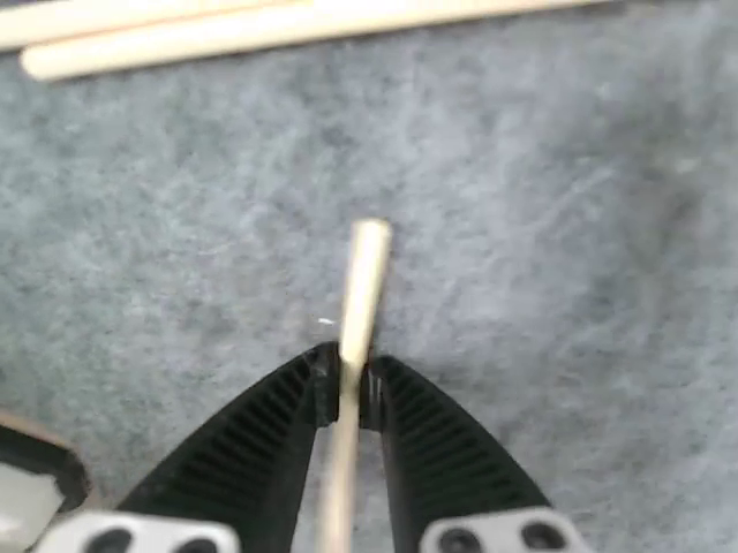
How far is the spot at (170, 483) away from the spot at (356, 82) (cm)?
7.4 centimeters
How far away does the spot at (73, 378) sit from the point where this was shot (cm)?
12.7 centimeters
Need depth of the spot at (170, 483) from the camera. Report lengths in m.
0.083 meters
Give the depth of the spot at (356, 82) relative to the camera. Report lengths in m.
0.094 meters
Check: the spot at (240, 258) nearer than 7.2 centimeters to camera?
no
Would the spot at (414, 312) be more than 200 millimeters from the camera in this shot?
no
